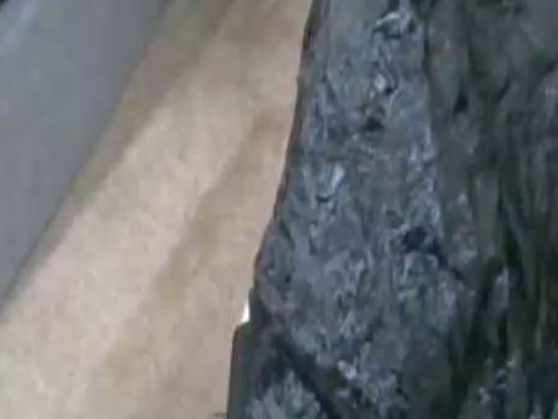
- farther from camera (the surface at <91, 166> vs the surface at <16, 237>): The surface at <91, 166>.
- point-to-point distance the surface at <91, 166>–the surface at <47, 59>: 123 millimeters.
- camera-to-surface at <4, 344> distance: 603 millimeters.
